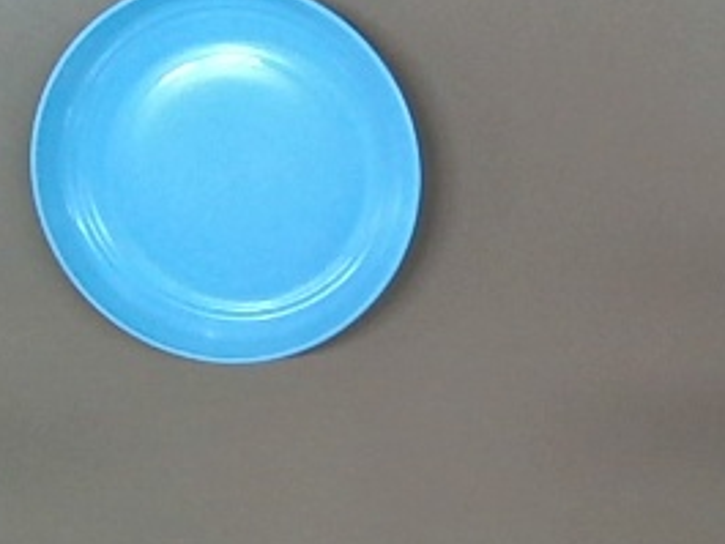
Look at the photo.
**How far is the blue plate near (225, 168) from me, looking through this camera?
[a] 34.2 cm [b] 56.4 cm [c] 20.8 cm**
b

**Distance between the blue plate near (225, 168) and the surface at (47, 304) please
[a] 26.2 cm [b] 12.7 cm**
b

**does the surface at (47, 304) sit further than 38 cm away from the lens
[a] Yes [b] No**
a

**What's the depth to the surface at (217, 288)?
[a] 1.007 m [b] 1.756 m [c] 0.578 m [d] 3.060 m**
c

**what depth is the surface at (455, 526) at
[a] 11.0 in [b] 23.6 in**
b

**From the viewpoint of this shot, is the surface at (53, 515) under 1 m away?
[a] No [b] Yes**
b

